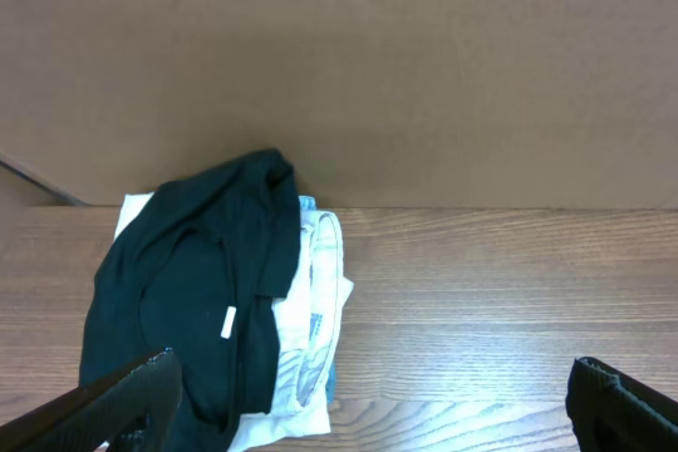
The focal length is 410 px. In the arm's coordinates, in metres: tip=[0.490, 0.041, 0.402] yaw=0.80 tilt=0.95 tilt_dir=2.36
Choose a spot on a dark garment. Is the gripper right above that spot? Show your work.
Dark garment: pixel (201, 258)
Where the gripper would land: (369, 429)
Offset right in the image ≈ -0.165 m
Offset up in the image ≈ 0.142 m
Image right, in the arm's axes = (cos(yaw), sin(yaw)) = (cos(0.80), sin(0.80)) = (0.697, 0.717)
Image up, in the arm's axes = (-sin(yaw), cos(yaw)) = (-0.717, 0.697)
Move = offset right × image right + offset up × image up = -0.165 × (0.697, 0.717) + 0.142 × (-0.717, 0.697) = (-0.217, -0.019) m
New position = tip + move = (0.490, 0.041) + (-0.217, -0.019) = (0.273, 0.022) m
Length of the move = √((-0.217)² + (-0.019)²) = 0.218 m
Lined up (within 0.02 m)? 0.218 ≥ 0.02, so no
